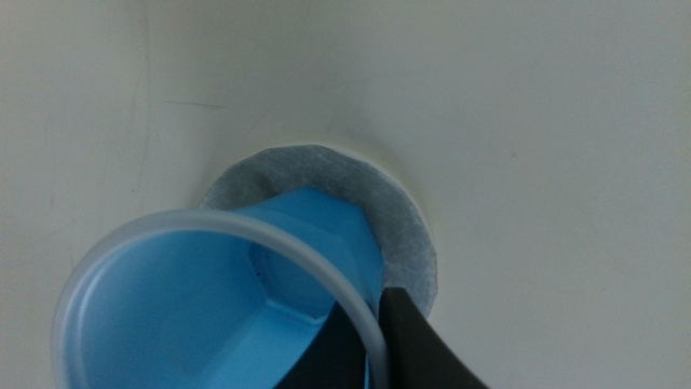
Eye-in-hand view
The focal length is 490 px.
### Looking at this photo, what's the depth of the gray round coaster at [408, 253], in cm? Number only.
15.2

